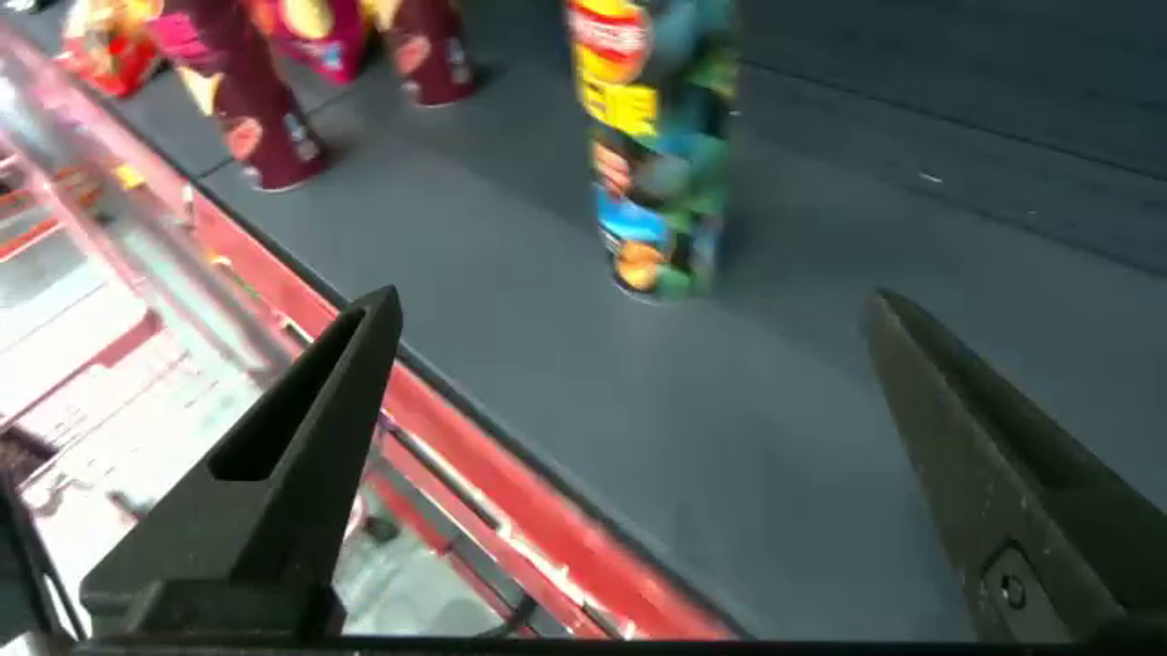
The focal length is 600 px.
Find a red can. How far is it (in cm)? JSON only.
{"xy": [205, 33], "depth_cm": 37.7}
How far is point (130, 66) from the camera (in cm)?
60.9
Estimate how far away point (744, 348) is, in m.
0.328
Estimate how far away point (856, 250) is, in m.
0.365
